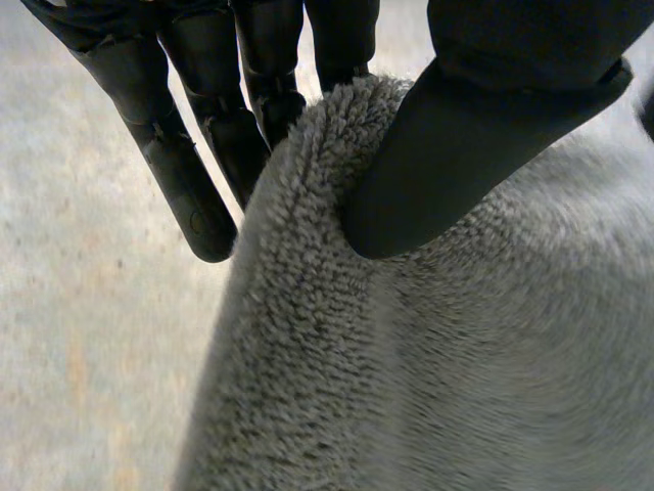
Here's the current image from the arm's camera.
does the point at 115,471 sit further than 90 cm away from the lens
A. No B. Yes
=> A
